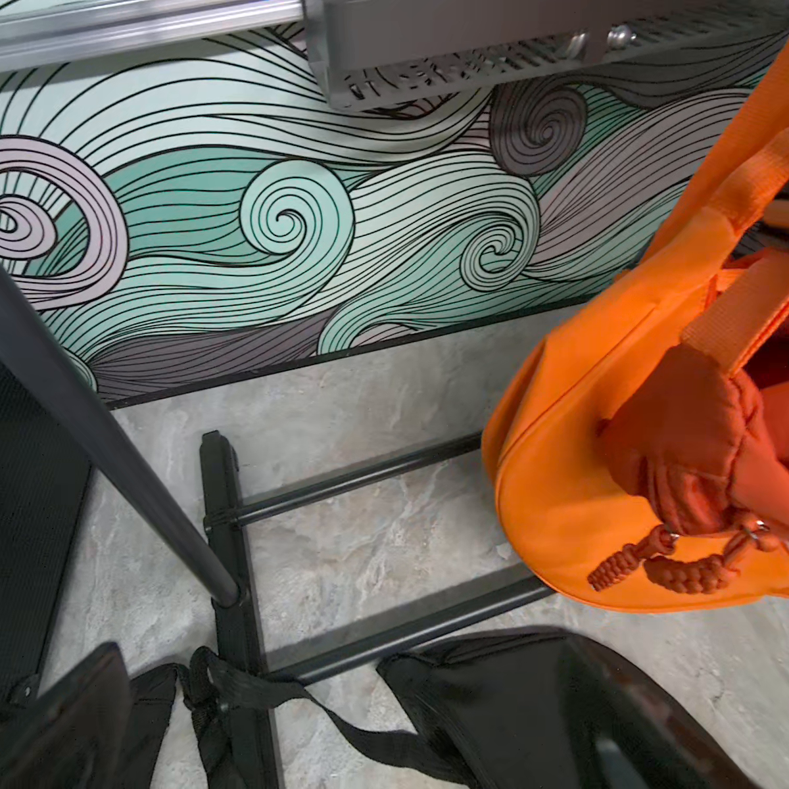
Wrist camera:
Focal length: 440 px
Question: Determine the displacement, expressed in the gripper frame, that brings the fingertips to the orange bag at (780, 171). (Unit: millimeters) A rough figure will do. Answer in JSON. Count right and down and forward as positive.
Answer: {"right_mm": 190, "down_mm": -86, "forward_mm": 150}

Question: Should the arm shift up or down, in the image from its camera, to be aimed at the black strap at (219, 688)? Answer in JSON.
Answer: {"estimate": "down"}

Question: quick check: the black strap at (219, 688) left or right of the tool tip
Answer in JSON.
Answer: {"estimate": "left"}

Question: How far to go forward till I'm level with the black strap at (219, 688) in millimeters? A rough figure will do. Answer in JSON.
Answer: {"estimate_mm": 166}

